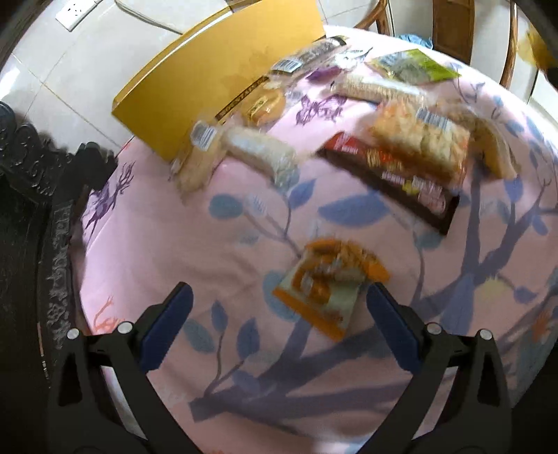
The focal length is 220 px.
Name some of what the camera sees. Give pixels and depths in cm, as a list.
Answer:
- pink cloth [174, 244]: 20.7 cm

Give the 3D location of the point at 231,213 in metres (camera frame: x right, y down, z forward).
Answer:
(-0.042, -0.009, 0.192)

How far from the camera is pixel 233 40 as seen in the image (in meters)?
0.182

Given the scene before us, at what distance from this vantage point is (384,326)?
0.083 m

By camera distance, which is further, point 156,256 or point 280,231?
point 156,256

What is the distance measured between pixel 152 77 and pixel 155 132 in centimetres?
6.7

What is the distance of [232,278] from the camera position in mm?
168

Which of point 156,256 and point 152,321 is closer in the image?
point 152,321

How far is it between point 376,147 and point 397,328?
130 millimetres

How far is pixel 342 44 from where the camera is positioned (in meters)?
0.219

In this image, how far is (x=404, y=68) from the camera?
171 millimetres

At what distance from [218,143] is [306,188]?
9.1cm

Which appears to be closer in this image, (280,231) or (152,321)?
(152,321)

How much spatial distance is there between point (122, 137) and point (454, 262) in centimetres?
66.9

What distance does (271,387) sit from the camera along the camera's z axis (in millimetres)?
123

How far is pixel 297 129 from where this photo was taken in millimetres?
203

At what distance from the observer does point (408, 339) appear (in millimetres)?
62

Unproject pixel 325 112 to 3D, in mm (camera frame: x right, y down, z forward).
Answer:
(49, -114, 199)
